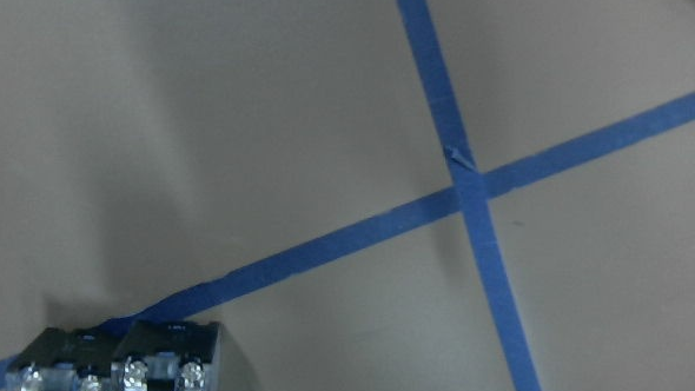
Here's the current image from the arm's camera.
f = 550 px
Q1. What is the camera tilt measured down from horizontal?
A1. around 79°

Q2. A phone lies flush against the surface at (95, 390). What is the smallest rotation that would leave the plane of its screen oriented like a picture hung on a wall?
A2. around 72°

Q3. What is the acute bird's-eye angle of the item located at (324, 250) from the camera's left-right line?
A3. around 20°

